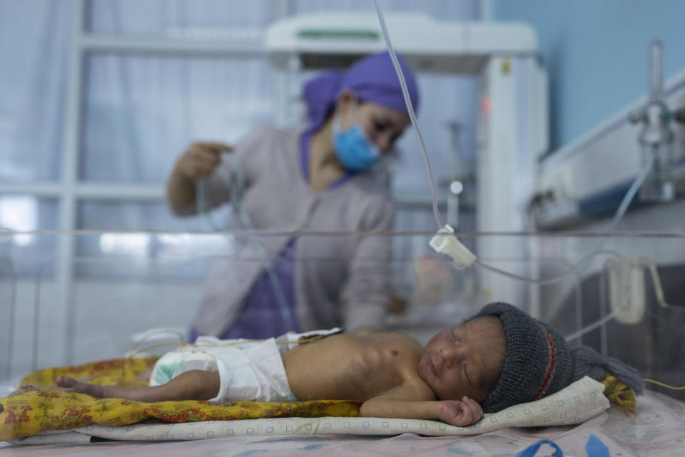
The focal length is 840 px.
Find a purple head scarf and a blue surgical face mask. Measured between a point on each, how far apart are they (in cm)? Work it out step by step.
Purple head scarf: at (362, 83), depth ≈ 164.8 cm
Blue surgical face mask: at (354, 147), depth ≈ 166.5 cm
Gap in the image plane ≈ 12.4 cm
Depth gap = 166.5 - 164.8 = 1.7 cm
Total distance = √(gap in the image plane² + depth gap²) = √(12.4² + 1.7²) = 12.5 cm
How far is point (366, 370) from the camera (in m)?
1.18
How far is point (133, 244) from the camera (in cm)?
142.1
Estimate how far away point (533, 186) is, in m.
1.90
